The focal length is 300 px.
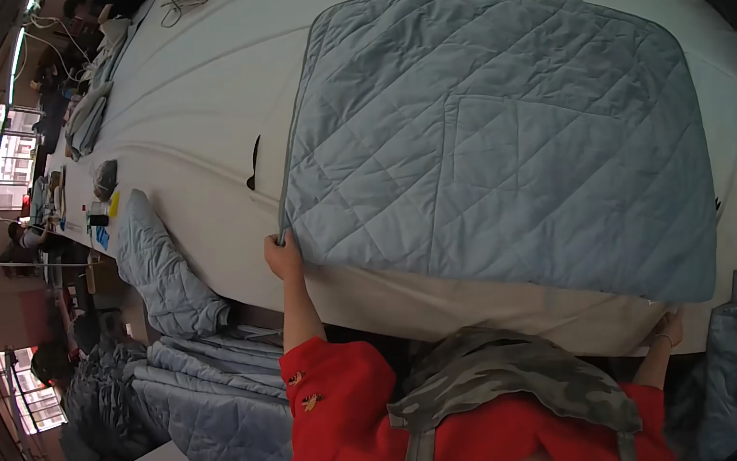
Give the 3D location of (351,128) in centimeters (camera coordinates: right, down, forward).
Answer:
(-3.7, -22.3, 61.6)

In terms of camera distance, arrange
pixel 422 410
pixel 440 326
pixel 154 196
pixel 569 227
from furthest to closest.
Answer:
pixel 154 196 → pixel 440 326 → pixel 569 227 → pixel 422 410

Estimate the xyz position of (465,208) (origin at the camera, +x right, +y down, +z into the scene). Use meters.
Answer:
(0.178, -0.041, 0.521)

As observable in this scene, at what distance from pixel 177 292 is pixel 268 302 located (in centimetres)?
29.9

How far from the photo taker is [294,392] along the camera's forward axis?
331 mm

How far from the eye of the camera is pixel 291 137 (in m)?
0.660

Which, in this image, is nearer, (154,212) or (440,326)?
(440,326)

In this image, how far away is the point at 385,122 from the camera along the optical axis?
0.589 m

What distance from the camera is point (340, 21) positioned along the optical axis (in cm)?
61.6

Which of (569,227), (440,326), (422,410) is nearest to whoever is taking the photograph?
(422,410)

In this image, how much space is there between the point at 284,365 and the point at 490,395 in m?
0.302

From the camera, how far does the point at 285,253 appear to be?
57.3cm

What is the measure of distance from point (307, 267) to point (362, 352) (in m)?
0.349

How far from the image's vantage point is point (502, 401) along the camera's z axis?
184mm

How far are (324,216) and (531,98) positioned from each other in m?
0.495

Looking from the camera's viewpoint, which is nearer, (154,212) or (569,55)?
(569,55)

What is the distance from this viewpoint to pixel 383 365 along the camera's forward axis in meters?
0.375

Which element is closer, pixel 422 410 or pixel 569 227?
pixel 422 410

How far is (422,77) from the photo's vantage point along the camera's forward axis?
0.555m

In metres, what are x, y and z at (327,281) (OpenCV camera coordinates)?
(-0.093, 0.114, 0.658)

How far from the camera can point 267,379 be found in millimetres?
620

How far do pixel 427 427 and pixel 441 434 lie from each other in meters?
0.018

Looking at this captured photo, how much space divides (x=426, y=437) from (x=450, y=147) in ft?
1.618
